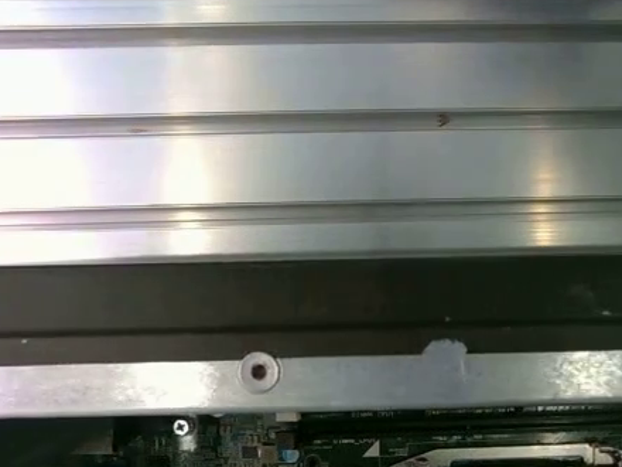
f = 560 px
Question: When you look at this picture and think about how far things are from the camera, which would you say is nearer, the point at (549,439) or the case wall @ (321,306)?
Answer: the case wall @ (321,306)

Question: quick check: the point at (218,439) or the point at (45,149) closer to cam?
Answer: the point at (218,439)

Question: Tell me the distance from the viewpoint to the cover @ (520,464).
Answer: 20.4 cm

